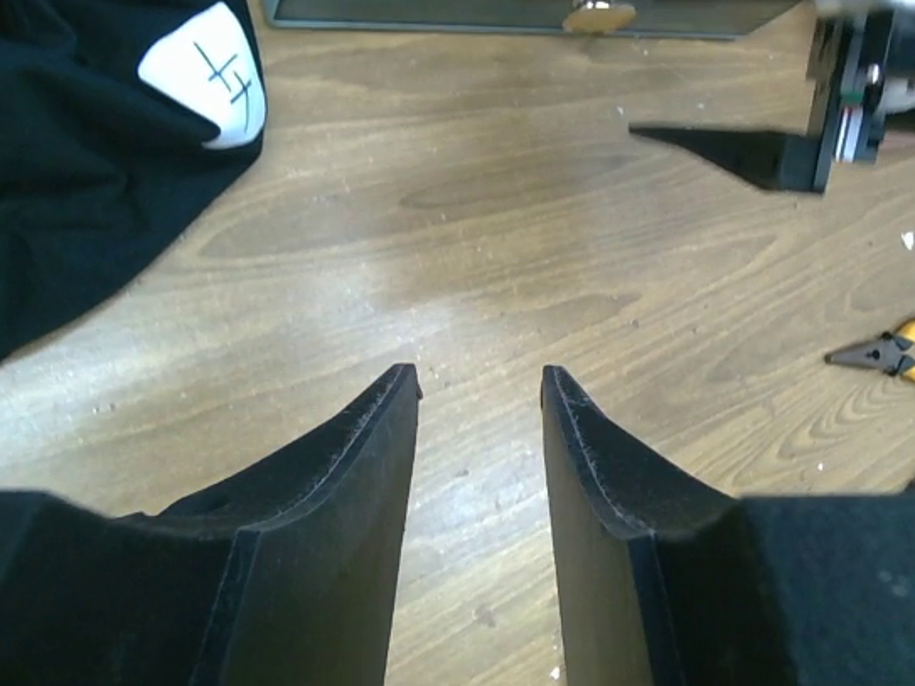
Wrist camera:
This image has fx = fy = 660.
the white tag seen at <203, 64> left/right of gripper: Left
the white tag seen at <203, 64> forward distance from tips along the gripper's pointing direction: 0.132 metres
